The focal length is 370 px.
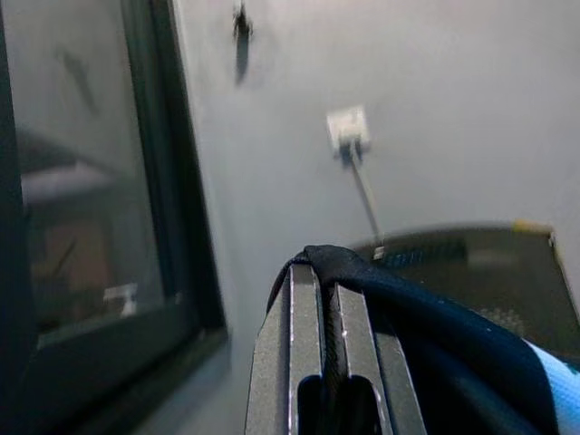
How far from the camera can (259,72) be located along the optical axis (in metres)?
0.876

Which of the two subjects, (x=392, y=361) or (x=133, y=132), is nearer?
(x=392, y=361)

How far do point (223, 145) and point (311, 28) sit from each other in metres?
0.353

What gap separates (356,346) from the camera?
7.1cm

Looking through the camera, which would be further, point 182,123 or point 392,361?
point 182,123

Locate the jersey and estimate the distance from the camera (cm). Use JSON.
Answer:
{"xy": [453, 327], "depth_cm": 8.2}

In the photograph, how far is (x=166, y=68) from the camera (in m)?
0.860

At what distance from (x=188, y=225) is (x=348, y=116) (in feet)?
1.418

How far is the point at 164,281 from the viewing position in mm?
726

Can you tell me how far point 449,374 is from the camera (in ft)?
0.264

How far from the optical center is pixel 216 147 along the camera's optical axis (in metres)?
0.856

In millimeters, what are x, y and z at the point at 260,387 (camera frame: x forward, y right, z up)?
(66, -5, -31)

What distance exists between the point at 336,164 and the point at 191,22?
523 millimetres

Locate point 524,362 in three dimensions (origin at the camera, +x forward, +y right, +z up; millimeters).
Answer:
(79, 51, -31)

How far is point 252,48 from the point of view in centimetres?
89.0

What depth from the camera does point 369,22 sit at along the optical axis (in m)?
0.876

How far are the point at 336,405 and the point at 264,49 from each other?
929 mm
